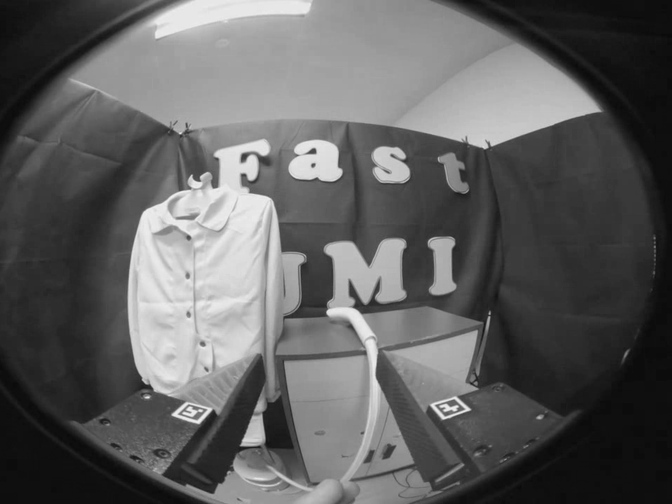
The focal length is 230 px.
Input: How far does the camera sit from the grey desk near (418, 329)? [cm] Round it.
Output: 53
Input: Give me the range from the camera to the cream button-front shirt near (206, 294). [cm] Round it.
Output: 43
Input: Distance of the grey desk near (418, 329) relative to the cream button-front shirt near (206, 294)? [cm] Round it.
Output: 52
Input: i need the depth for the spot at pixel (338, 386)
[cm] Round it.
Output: 41
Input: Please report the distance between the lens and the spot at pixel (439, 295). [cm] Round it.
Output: 92
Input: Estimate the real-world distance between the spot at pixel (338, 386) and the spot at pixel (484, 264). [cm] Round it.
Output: 91
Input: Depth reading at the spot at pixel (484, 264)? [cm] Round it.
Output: 92
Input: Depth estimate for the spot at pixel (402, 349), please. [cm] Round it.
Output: 44
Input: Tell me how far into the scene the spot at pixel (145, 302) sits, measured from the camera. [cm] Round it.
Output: 39
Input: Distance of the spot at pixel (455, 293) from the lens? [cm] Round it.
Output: 94
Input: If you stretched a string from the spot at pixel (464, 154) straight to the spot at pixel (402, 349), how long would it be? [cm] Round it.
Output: 121
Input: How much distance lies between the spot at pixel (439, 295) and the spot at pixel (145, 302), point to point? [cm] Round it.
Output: 108
